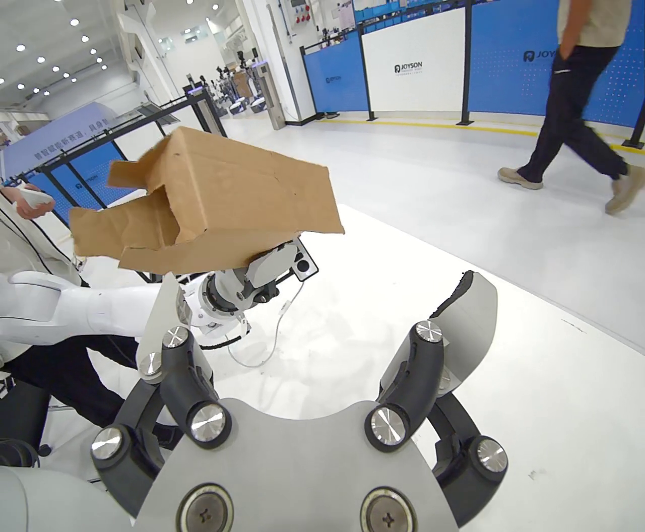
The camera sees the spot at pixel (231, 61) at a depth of 4.62 meters.
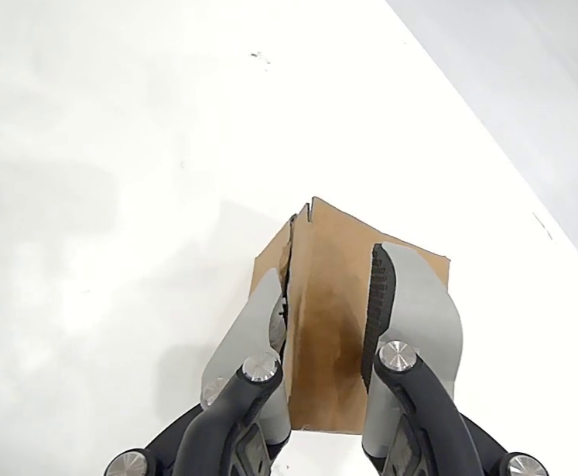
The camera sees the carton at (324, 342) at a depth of 0.11 meters.
